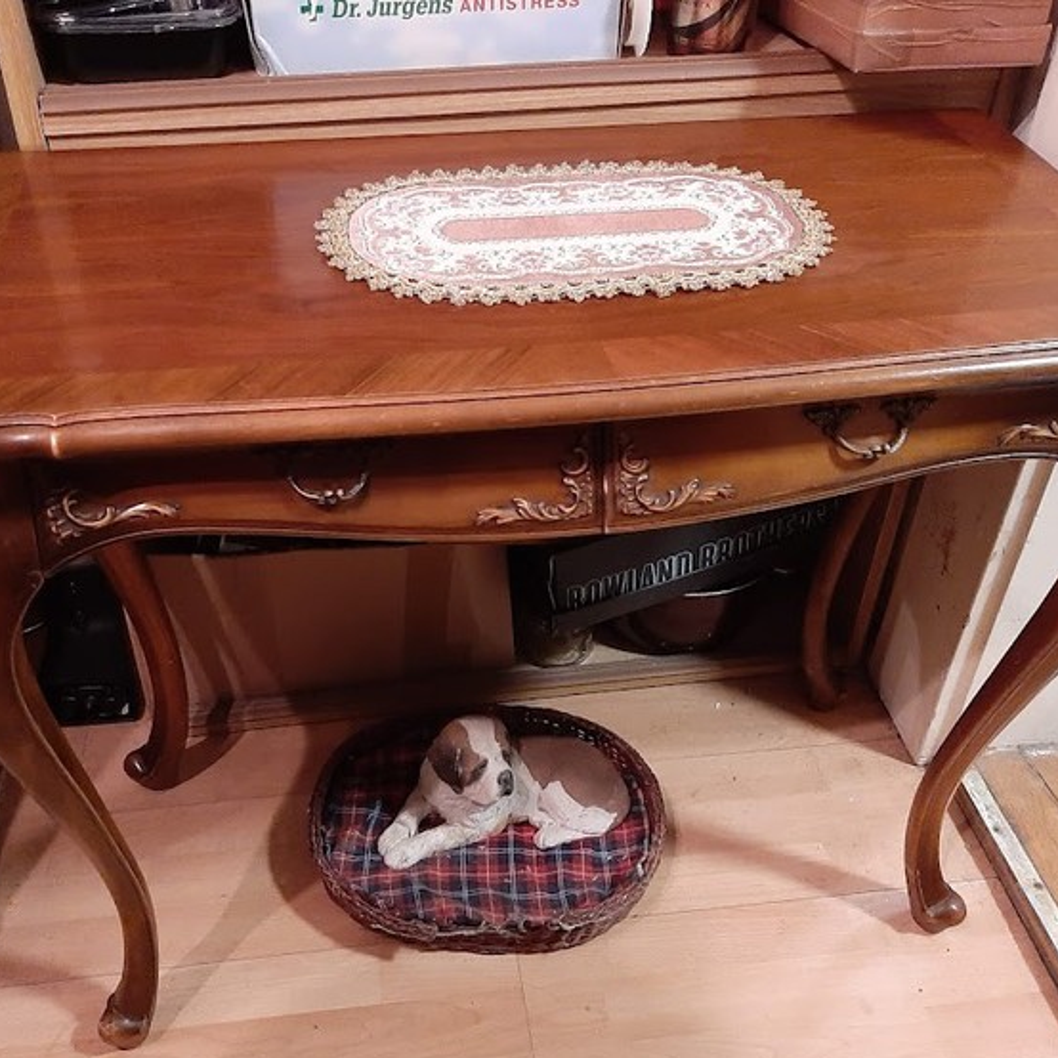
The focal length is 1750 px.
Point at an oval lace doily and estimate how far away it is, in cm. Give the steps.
Position in the image: (573, 230)
Endpoints: (317, 237), (829, 226)
Apparent span = √((829 − 317)² + (237 − 226)²) = 512 px
Actual span ≈ 45.0 cm
Depth = focal length × actual span ÷ apparent span = 1750 × 45.0 ÷ 512 = 153.8 cm
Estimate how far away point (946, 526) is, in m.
1.982
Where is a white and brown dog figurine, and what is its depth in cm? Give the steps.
Position in the image: (503, 791)
Endpoints: (380, 833), (619, 776)
Apparent span = √((619 − 380)² + (833 − 776)²) = 246 px
Actual span ≈ 26.8 cm
Depth = focal length × actual span ÷ apparent span = 1750 × 26.8 ÷ 246 = 190.7 cm
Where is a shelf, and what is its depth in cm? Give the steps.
Position in the image: (495, 94)
Endpoints: (37, 117), (999, 79)
Apparent span = √((999 − 37)² + (117 − 79)²) = 963 px
Actual span ≈ 94.7 cm
Depth = focal length × actual span ÷ apparent span = 1750 × 94.7 ÷ 963 = 172.1 cm
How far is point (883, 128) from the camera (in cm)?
174.1
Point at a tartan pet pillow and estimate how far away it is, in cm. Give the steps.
Position in the image: (491, 866)
Endpoints: (312, 827), (652, 869)
Apparent span = √((652 − 312)² + (869 − 827)²) = 343 px
Actual span ≈ 37.3 cm
Depth = focal length × actual span ÷ apparent span = 1750 × 37.3 ÷ 343 = 190.3 cm
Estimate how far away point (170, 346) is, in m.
1.380
